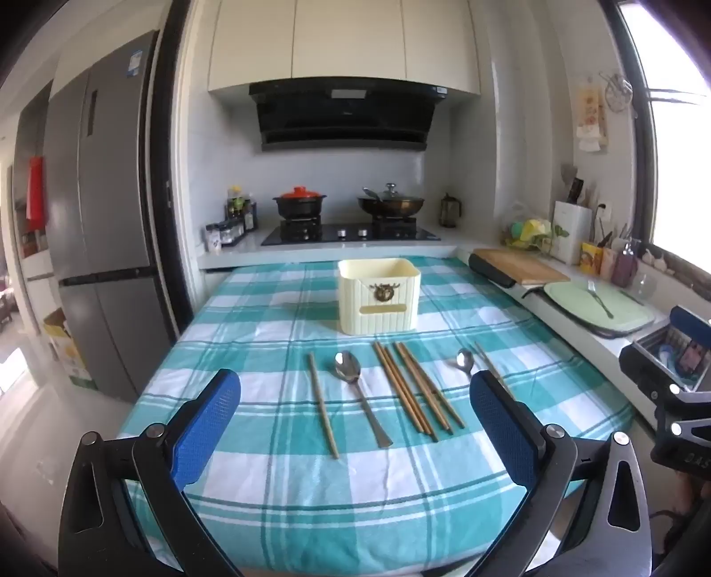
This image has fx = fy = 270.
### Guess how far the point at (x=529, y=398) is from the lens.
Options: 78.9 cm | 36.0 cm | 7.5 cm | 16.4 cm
36.0 cm

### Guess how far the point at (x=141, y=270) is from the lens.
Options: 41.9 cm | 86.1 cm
86.1 cm

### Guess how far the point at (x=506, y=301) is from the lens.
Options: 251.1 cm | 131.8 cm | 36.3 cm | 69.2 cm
69.2 cm

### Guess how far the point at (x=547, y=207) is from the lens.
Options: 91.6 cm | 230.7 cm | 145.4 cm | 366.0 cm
91.6 cm

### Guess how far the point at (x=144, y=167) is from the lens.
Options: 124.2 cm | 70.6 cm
70.6 cm

